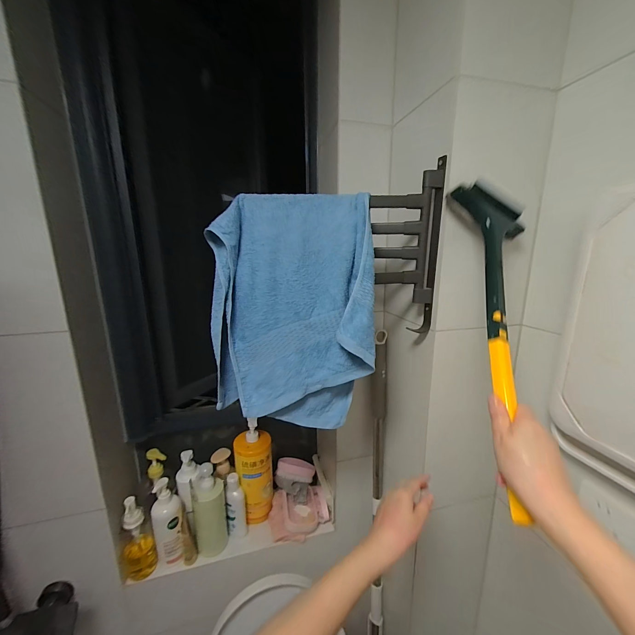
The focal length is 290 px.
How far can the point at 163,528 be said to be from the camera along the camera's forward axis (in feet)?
2.254

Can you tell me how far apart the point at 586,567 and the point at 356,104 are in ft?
2.392

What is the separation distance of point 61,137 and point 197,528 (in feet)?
3.029

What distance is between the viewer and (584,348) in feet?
1.396

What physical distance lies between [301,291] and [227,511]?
26.36 inches

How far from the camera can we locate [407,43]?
22.28 inches

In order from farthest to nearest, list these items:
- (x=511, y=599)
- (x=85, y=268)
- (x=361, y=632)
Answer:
(x=361, y=632) → (x=511, y=599) → (x=85, y=268)

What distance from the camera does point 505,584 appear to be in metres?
0.671

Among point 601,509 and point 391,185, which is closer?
point 601,509

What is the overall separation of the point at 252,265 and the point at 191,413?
624 millimetres

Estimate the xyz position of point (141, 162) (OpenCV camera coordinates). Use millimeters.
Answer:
(-437, -385, 717)

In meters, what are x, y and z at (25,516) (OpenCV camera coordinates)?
(-0.606, 0.412, 0.598)

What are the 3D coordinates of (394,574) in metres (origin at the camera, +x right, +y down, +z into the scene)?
(0.207, 0.692, 0.775)

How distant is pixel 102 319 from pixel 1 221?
0.250m

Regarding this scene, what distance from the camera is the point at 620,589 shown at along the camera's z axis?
19.6cm

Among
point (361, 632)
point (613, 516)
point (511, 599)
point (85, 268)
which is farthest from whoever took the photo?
point (361, 632)

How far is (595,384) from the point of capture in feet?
1.362

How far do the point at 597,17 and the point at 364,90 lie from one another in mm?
361

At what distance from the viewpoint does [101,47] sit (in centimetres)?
58.7

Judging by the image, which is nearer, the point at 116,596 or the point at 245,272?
the point at 245,272

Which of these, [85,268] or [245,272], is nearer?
[245,272]

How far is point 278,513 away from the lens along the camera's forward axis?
2.675 feet

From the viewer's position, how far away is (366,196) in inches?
18.40
